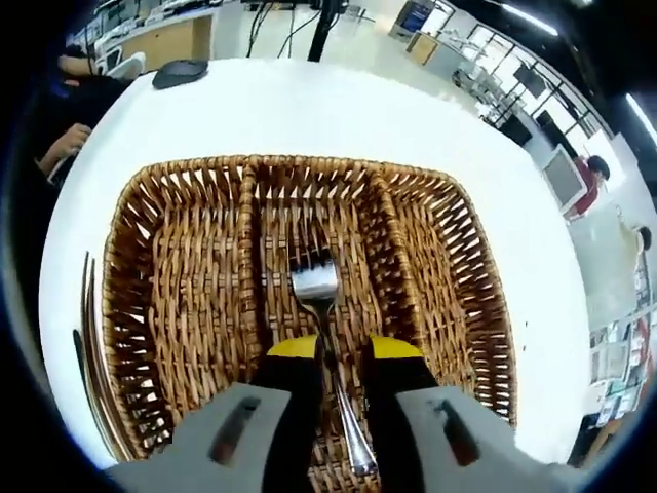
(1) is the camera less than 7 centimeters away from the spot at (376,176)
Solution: No
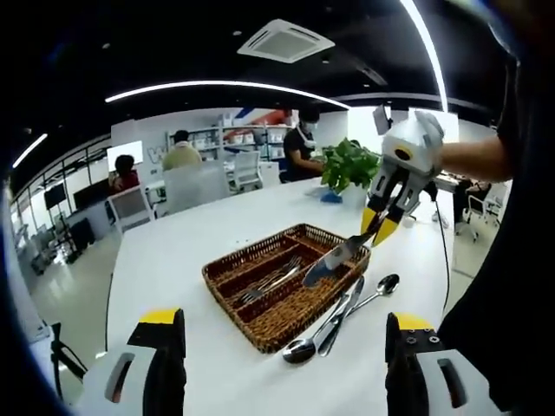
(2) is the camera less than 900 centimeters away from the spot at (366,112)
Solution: Yes
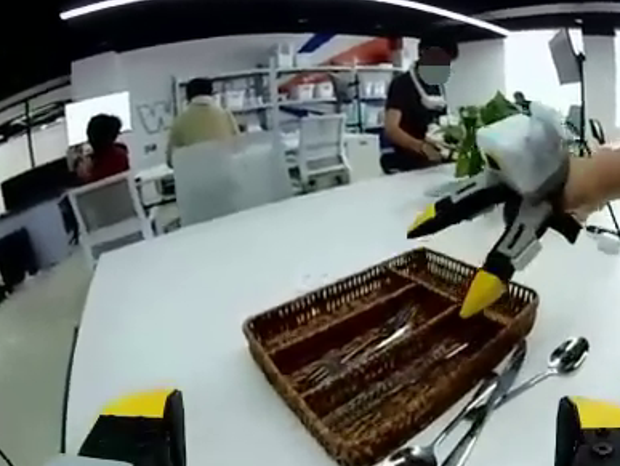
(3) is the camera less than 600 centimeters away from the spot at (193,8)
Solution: Yes
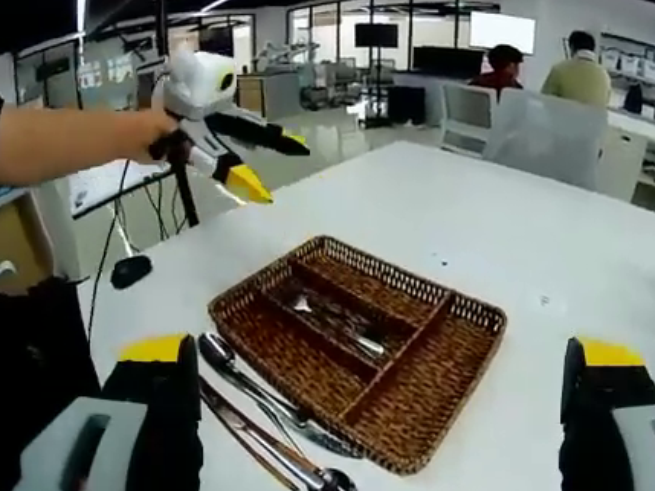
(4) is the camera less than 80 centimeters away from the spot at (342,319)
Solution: Yes
